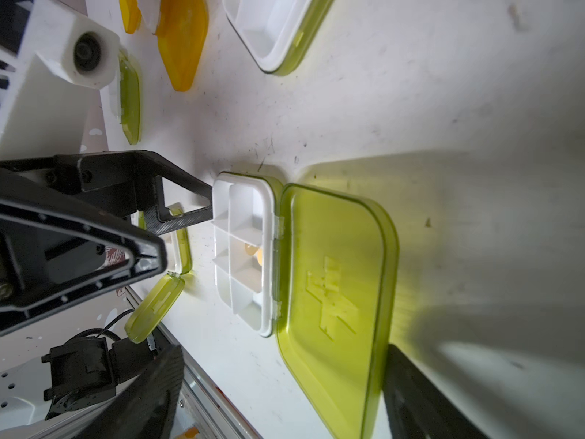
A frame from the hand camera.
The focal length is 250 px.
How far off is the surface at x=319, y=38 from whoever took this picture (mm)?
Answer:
112 mm
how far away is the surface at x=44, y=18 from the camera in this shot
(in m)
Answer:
0.109 m
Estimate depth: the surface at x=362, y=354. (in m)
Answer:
0.100 m
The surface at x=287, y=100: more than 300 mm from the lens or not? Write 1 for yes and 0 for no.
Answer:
0
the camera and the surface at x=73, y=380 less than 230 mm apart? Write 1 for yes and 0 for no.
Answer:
0
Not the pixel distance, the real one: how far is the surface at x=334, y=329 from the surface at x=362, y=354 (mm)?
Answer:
16 mm
